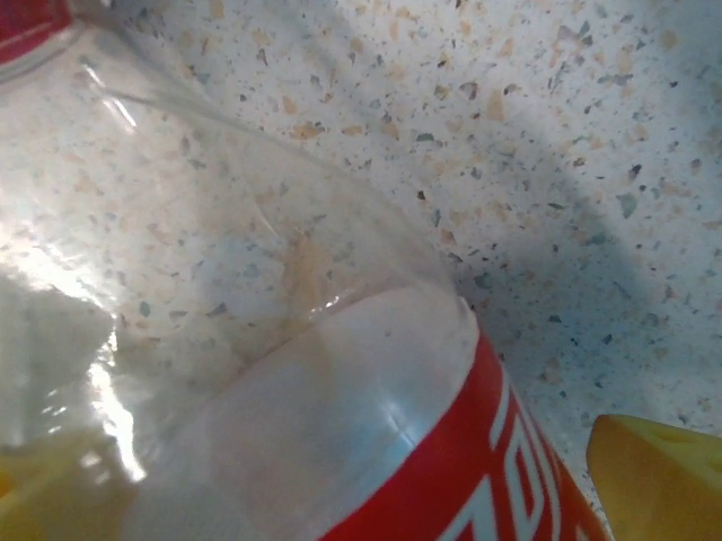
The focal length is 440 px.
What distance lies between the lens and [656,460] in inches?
2.84

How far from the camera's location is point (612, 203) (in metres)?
0.096

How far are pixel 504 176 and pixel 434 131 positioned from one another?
18mm

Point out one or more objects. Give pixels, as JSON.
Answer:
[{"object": "red-labelled bottle", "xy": [340, 428]}]

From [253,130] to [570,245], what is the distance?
0.237ft

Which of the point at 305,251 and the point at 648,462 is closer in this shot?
the point at 648,462

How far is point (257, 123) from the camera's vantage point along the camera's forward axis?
0.284 ft

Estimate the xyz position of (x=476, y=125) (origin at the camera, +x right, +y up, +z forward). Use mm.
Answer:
(23, 30, 90)

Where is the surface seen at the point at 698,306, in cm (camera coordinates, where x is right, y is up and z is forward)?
(8.0, -0.7, 10.4)

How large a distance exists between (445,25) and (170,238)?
0.069m

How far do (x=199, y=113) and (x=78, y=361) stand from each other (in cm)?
6.0

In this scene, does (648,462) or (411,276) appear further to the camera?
(411,276)

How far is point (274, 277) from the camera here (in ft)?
0.313

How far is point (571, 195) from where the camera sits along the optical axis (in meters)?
0.095

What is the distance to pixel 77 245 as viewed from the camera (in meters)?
0.090

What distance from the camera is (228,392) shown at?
100 millimetres

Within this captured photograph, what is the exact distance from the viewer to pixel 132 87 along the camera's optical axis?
83 mm
